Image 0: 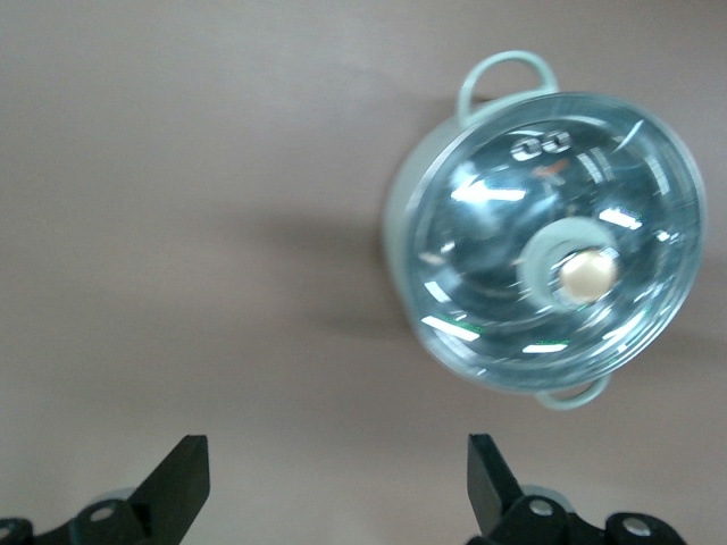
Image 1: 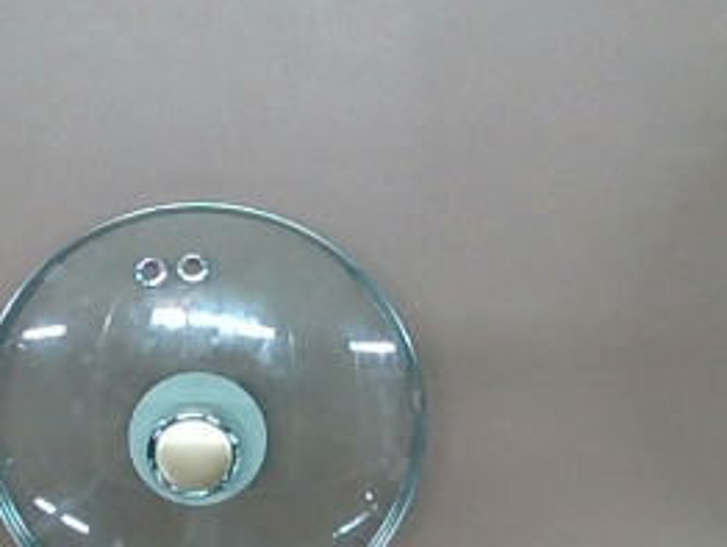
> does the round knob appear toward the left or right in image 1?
left
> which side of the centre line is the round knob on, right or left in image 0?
right
